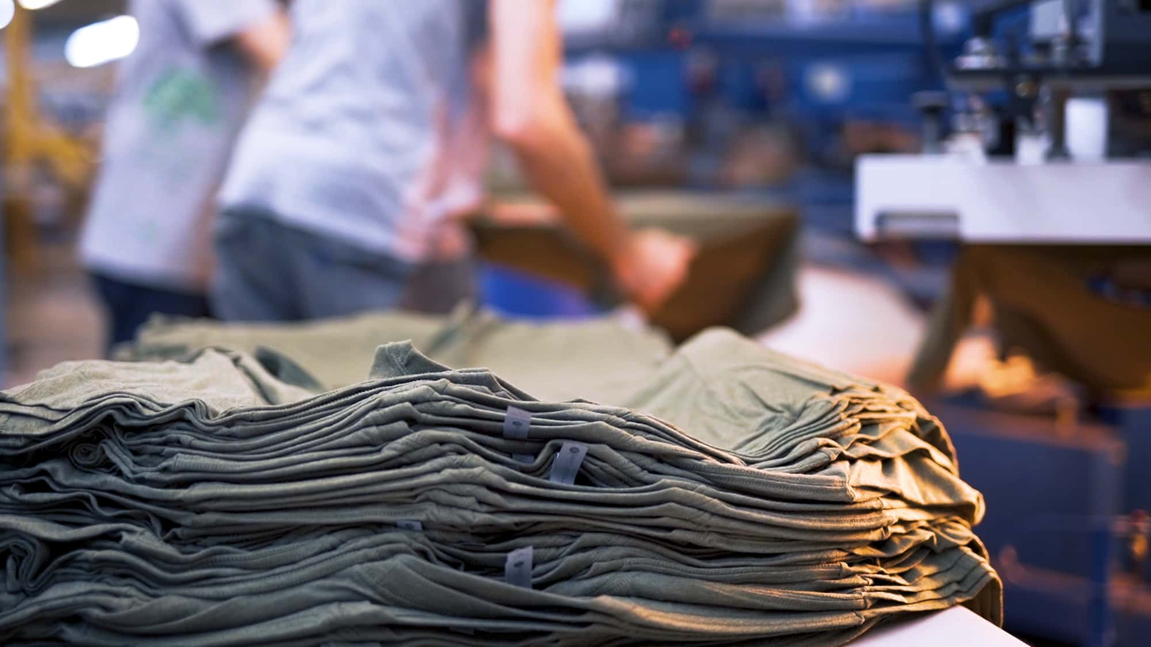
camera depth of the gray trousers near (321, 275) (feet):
7.1
